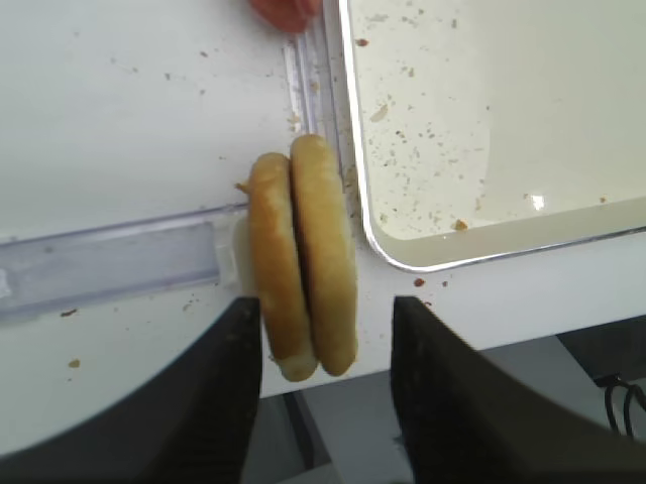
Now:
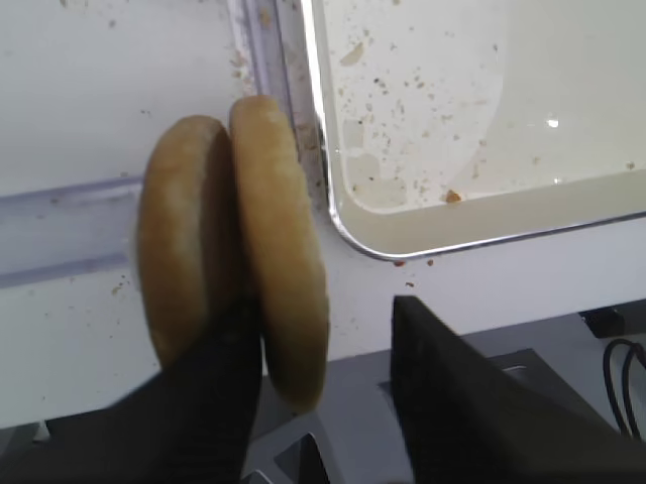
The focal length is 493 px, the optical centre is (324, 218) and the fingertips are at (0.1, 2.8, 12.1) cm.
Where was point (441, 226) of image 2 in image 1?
[453, 246]
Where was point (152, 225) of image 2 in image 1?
[261, 217]
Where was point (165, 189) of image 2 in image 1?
[267, 193]
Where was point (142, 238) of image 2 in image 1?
[254, 227]
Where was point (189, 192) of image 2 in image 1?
[283, 195]
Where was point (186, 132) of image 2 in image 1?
[273, 159]
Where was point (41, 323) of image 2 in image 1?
[123, 336]
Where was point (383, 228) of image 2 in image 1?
[405, 249]
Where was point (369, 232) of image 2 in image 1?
[395, 251]
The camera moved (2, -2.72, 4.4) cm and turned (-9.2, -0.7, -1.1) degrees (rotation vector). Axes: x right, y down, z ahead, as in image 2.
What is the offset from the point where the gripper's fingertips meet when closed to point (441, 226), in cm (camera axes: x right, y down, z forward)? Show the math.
In image 1: (453, 246)
Lens distortion: small
Corrected for the turn = (453, 246) rotated by (9.2, 0.7, 1.1) degrees = (460, 169)
Shift in y = 169 - 226 = -57 px
Pixels from centre = 169 - 218 = -49 px
Depth = (focal length * move down - pixels from centre * move ahead) / shift = (493 * (-2.72) - (-49) * 4.4) / (-57) = (-1340.96 - (-215.6)) / (-57) = -1125.36 / (-57) = 19.7 cm
Right of the camera = (x - centre x) * depth / focal length = (441 - 324) * 19.7 / 493 = 4.7 cm
Down from the camera = (y - centre y) * depth / focal length = (226 - 218) * 19.7 / 493 = 0.3 cm
Offset = (right, down, depth) - fingertips = (4.7, 0.3, 19.7) - (0.1, 2.8, 12.1) = (4.6, -2.5, 7.6) cm
Between the fingers? no
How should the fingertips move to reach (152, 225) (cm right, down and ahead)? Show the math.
In image 1: (261, 217)
Lens distortion: small
Corrected for the turn = (261, 217) rotated by (9.2, 0.7, 1.1) degrees = (267, 136)
Shift in x = 267 - 152 = 115 px
Pixels from centre = 267 - 324 = -57 px
Depth = (focal length * move right - pixels from centre * move ahead) / shift = (493 * 2 - (-57) * 4.4) / 115 = (986 - (-250.8)) / 115 = 1236.8 / 115 = 10.8 cm
Right of the camera = (x - centre x) * depth / focal length = (152 - 324) * 10.8 / 493 = -3.8 cm
Down from the camera = (y - centre y) * depth / focal length = (225 - 218) * 10.8 / 493 = 0.2 cm
Offset = (right, down, depth) - fingertips = (-3.8, 0.2, 10.8) - (0.1, 2.8, 12.1) = (-3.9, -2.6, -1.3) cm
Between the fingers? no
